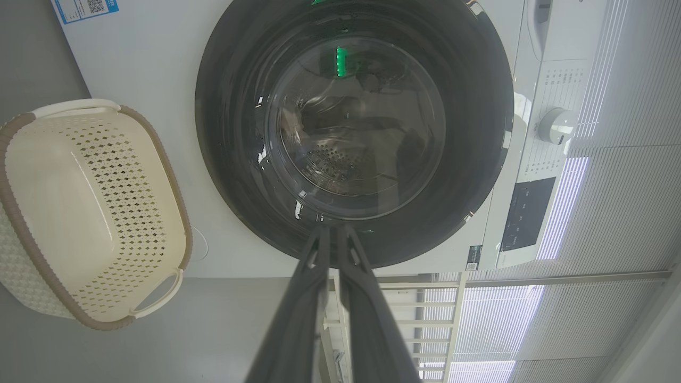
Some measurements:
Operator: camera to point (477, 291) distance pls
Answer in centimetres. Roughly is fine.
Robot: About 180 cm.
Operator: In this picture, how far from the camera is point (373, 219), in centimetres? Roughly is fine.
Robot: It's 49 cm away.
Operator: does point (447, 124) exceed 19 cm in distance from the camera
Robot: yes
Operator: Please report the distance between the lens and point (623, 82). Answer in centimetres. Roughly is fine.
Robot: 47 cm or so.
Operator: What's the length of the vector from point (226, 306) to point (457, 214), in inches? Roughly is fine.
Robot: roughly 31 in
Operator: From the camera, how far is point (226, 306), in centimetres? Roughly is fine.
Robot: Around 87 cm.
